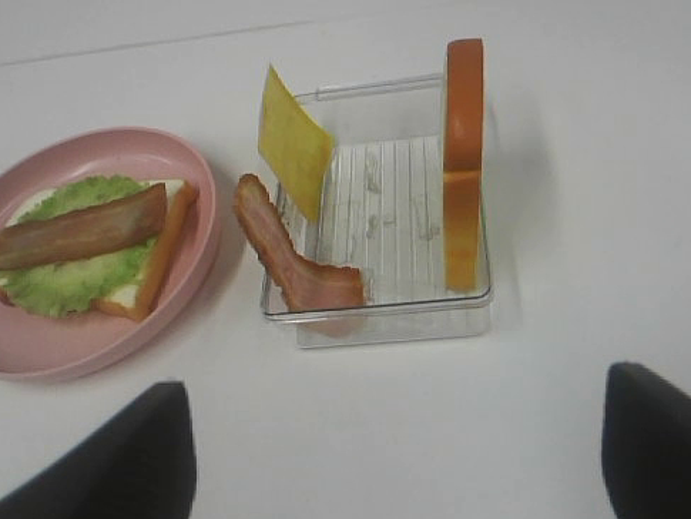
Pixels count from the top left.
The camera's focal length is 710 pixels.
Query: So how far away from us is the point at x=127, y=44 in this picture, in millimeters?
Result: 671 mm.
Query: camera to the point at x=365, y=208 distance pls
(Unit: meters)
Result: 0.499 m.
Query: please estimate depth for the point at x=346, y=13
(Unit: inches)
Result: 25.0 in.
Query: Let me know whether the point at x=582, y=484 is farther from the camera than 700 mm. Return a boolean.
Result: False
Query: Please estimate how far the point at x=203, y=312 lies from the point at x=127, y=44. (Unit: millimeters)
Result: 321 mm.
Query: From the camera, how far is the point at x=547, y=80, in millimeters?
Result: 535 mm.
